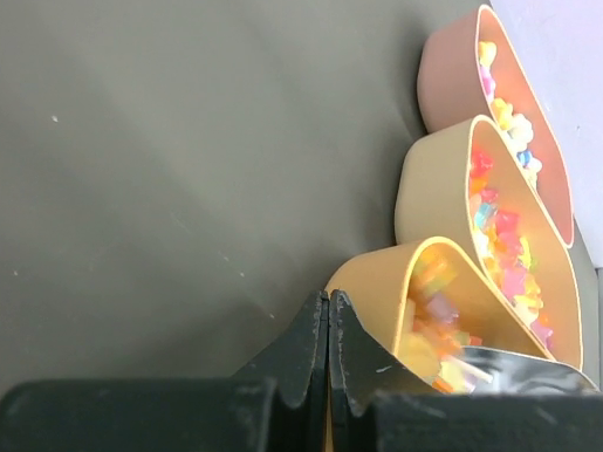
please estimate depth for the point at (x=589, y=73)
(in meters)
0.517 m

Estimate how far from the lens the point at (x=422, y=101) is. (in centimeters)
27.6 cm

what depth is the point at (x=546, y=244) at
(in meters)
0.316 m

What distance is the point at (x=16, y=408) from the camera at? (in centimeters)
3.4 cm

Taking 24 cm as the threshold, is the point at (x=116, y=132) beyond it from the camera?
no

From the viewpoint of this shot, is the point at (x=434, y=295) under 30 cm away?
yes

